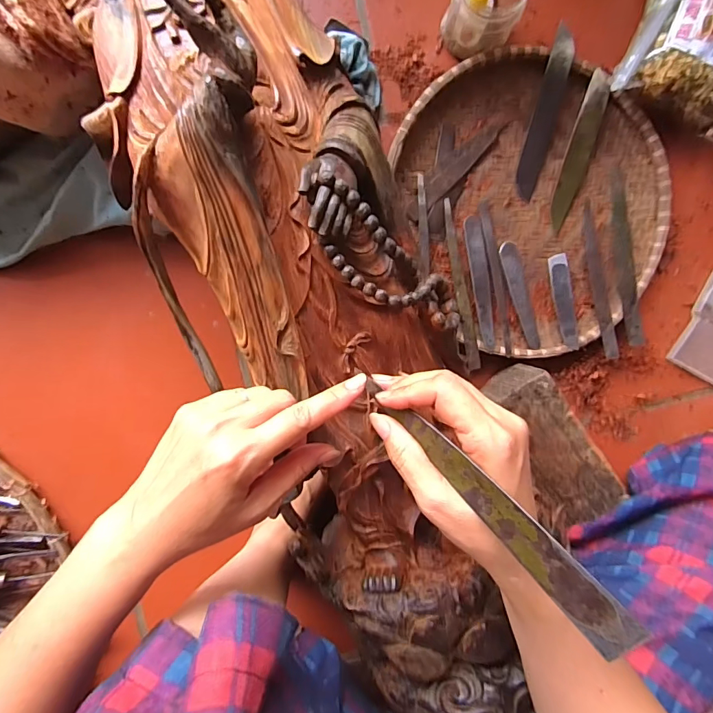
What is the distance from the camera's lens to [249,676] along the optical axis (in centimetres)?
16.5

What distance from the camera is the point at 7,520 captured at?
490 mm

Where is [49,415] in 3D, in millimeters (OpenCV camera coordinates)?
(-365, 70, 506)

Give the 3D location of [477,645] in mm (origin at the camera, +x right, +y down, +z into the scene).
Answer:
(91, 216, 319)

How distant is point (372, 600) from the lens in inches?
13.13

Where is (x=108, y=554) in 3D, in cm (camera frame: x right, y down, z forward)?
(-13.8, 11.1, 23.8)

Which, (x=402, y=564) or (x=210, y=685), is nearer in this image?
(x=210, y=685)

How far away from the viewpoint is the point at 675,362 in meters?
0.549

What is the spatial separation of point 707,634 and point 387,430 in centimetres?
39.9

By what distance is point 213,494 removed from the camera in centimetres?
23.1

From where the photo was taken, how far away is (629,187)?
525 millimetres

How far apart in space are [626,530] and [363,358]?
0.403 metres

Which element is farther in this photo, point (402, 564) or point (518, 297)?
point (518, 297)

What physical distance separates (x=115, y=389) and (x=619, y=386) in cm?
62.8

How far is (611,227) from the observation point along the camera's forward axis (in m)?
0.521

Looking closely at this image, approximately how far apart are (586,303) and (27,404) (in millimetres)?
683

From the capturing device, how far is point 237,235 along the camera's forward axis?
0.836 ft

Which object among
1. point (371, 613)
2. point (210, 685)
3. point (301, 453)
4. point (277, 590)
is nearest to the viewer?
point (210, 685)

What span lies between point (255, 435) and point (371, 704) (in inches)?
12.88

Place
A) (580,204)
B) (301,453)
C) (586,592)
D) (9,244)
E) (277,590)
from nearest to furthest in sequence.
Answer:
(586,592), (301,453), (277,590), (9,244), (580,204)

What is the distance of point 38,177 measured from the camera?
0.425 meters

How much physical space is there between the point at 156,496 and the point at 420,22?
55.7 centimetres

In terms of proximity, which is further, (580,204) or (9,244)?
(580,204)
